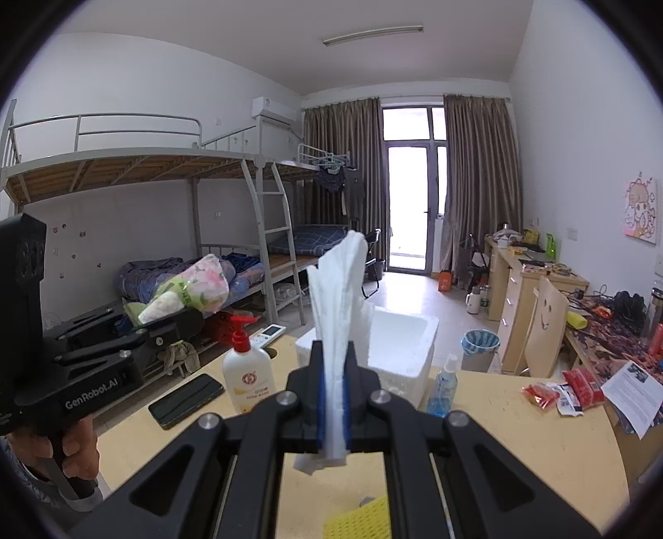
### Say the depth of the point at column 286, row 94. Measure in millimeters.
The depth is 3202 mm.

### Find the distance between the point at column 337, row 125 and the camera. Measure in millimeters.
I'd estimate 3424 mm.

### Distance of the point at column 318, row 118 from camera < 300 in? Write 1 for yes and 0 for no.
1

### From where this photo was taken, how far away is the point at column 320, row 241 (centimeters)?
330.9 cm.

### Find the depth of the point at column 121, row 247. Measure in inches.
About 65.5 in.

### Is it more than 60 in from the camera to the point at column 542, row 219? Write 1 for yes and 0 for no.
1

